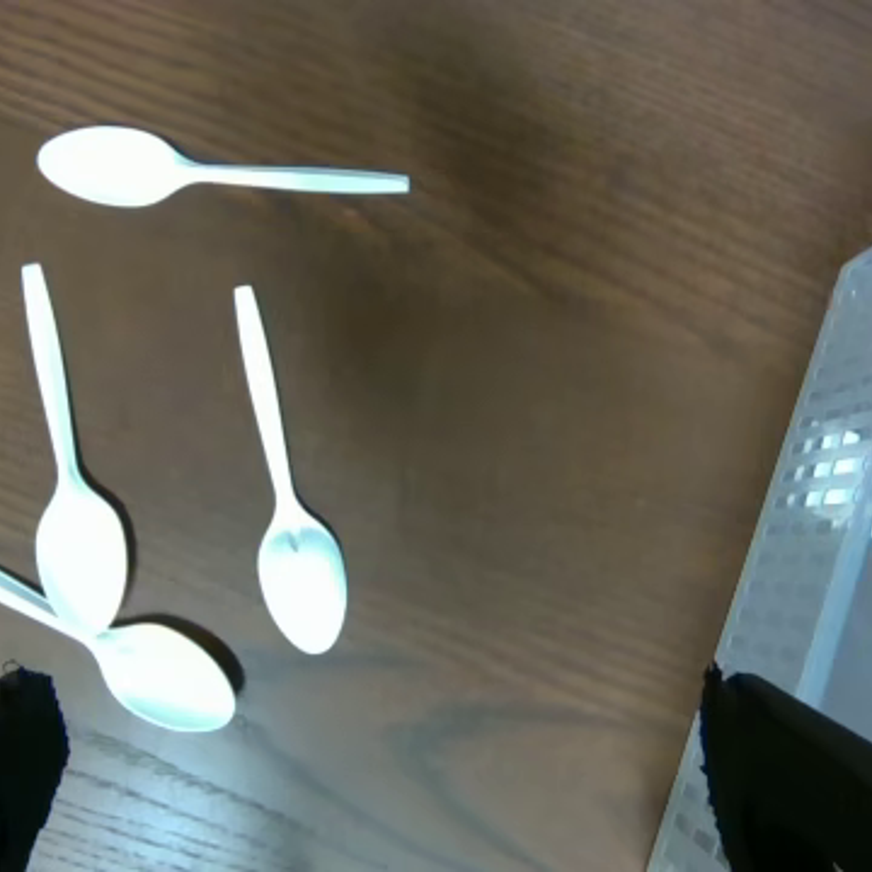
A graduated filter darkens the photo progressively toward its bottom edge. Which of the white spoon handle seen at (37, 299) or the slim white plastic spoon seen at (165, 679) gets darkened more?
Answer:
the slim white plastic spoon
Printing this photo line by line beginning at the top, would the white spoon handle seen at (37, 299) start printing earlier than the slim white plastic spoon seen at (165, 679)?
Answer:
yes
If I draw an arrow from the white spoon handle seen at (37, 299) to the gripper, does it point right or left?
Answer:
right
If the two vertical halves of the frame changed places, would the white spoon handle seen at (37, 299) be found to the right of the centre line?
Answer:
yes
